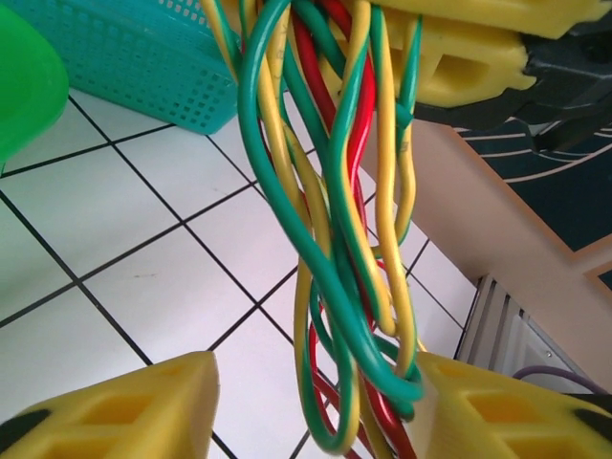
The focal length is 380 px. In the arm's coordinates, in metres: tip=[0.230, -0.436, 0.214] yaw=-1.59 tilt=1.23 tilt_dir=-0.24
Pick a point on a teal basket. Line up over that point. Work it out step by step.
Teal basket: at (143, 54)
Going straight down, the gripper lands at: (309, 369)
Error right in the image ≈ -0.089 m
Error up in the image ≈ 0.276 m
Image right, in the arm's axes = (cos(yaw), sin(yaw)) = (cos(-1.59), sin(-1.59)) = (-0.019, -1.000)
Image up, in the arm's axes = (-sin(yaw), cos(yaw)) = (1.000, -0.019)
Move = error right * image right + error up * image up = -0.089 * (-0.019, -1.000) + 0.276 * (1.000, -0.019) = (0.278, 0.084) m
Goal = tip + move = (0.230, -0.436) + (0.278, 0.084) = (0.508, -0.352) m
Length of the move = sqrt(0.278^2 + 0.084^2) = 0.290 m
Lined up before the move (within 0.02 m)? 0.290 >= 0.02, so no
